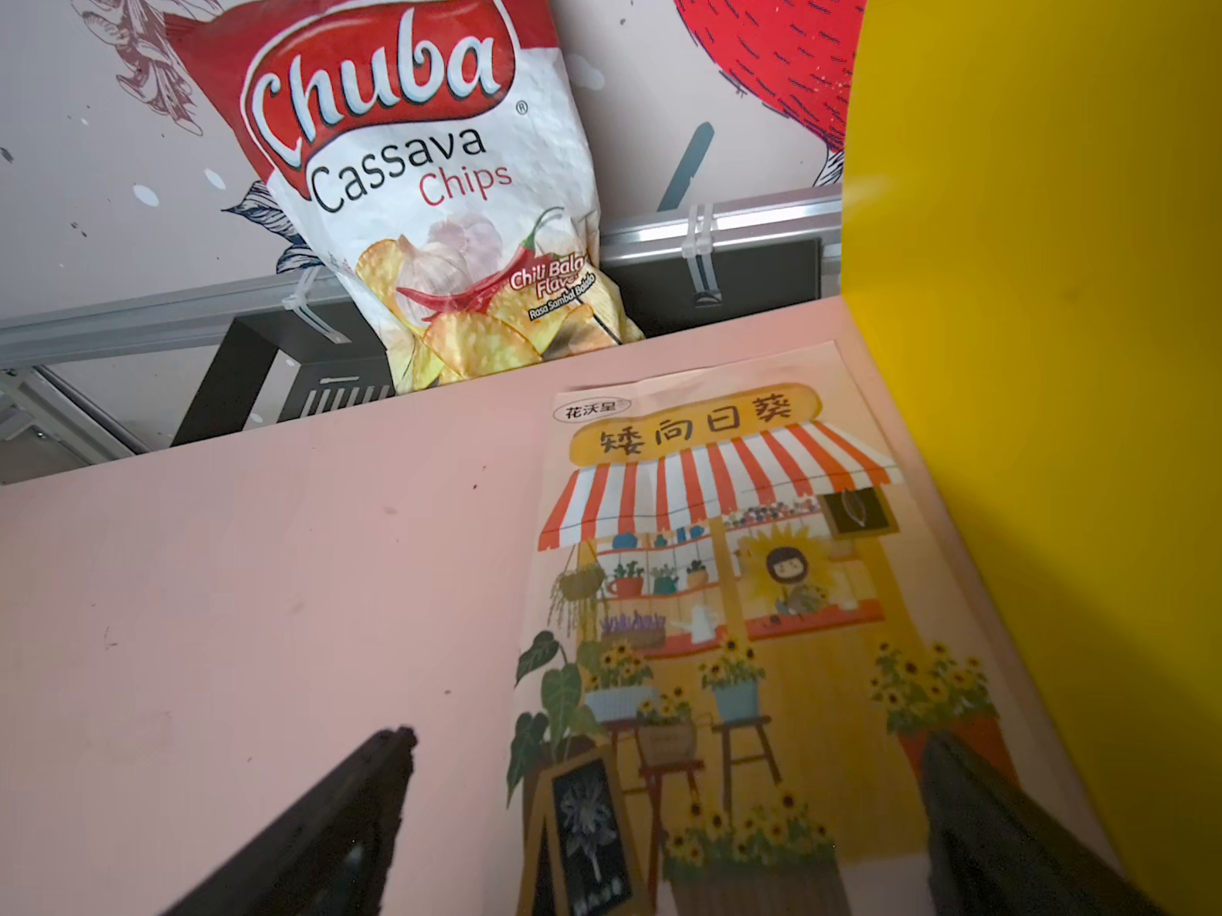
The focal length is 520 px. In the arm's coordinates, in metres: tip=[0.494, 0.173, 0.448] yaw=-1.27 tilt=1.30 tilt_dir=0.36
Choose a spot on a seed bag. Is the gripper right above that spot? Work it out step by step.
Seed bag: at (716, 578)
Where the gripper would land: (679, 793)
Error right in the image ~ 0.011 m
Error up in the image ~ 0.047 m
Image right, in the arm's axes = (cos(yaw), sin(yaw)) = (cos(-1.27), sin(-1.27)) = (0.296, -0.955)
Image up, in the arm's axes = (-sin(yaw), cos(yaw)) = (0.955, 0.296)
Move = error right * image right + error up * image up = 0.011 * (0.296, -0.955) + 0.047 * (0.955, 0.296) = (0.048, 0.003) m
New position = tip + move = (0.494, 0.173) + (0.048, 0.003) = (0.542, 0.176) m
Length of the move = sqrt(0.048**2 + 0.003**2) = 0.048 m
Lined up (within 0.02 m)? 0.048 >= 0.02, so no
